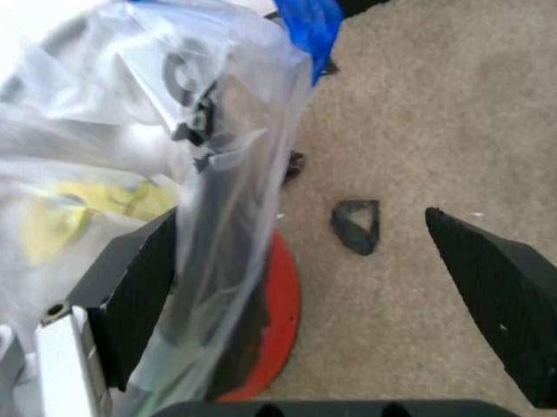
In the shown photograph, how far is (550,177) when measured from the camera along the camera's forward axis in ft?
1.031

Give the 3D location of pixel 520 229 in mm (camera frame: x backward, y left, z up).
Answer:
(-308, -263, -18)

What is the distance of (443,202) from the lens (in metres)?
0.345

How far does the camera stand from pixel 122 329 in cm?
7.5

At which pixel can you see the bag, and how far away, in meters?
[129, 130], 0.132 meters

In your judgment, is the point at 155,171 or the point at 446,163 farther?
the point at 446,163

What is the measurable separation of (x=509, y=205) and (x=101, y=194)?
1.286ft

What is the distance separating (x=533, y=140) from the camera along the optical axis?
33.2 cm

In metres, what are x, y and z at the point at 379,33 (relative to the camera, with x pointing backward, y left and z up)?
(-0.443, -0.157, 0.204)

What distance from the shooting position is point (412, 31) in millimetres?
427

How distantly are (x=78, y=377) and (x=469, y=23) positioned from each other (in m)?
0.516

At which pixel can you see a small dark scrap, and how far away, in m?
[356,226], 0.371 m

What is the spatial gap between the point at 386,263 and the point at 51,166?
0.327m

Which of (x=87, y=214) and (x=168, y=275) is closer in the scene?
(x=168, y=275)

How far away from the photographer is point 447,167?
357mm

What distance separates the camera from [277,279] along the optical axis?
36.6 cm

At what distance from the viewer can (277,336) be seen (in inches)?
13.52

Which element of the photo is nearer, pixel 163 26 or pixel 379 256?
pixel 163 26

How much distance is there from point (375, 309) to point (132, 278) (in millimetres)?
306
